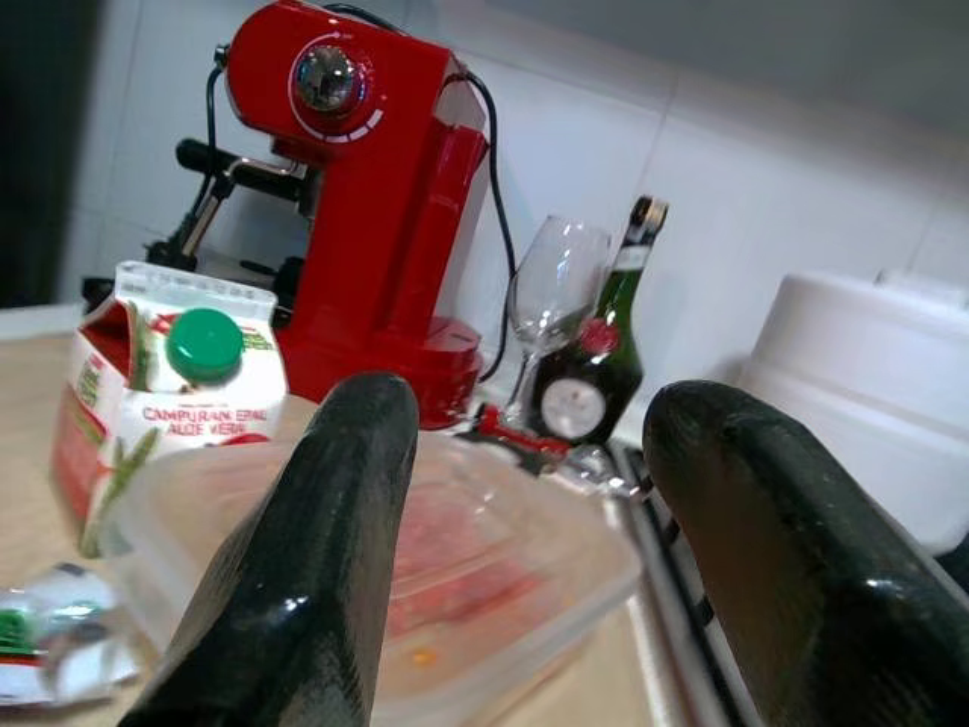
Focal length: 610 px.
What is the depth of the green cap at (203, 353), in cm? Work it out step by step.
Actual size ≈ 3.0 cm
Edges: (199, 380), (210, 310)
Size in pixels = √((210 − 199)² + (380 − 310)²) = 71 px
Distance from the camera = focal length × actual size / size in pixels = 610 × 3.0 / 71 = 25.8 cm
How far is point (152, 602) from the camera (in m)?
0.18
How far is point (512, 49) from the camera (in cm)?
62.0
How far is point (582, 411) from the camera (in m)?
0.55
